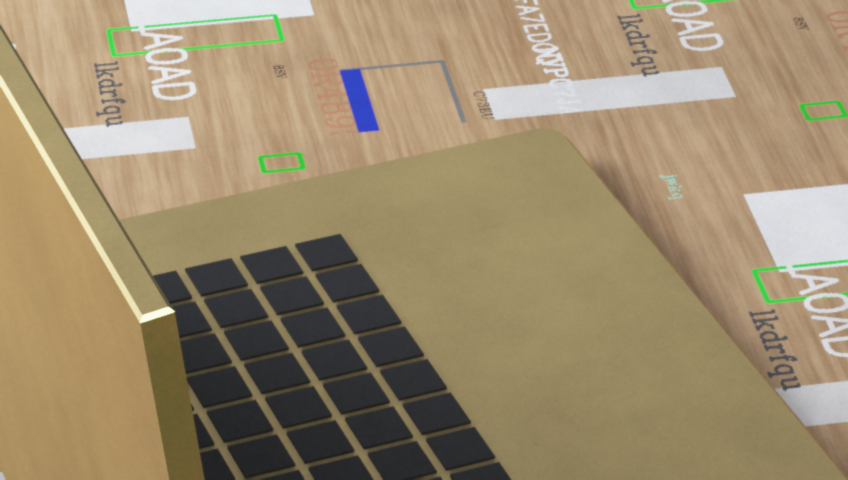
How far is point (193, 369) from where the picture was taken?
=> About 1104 millimetres.
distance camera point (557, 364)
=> About 1108 millimetres.
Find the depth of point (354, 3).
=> About 1319 millimetres.
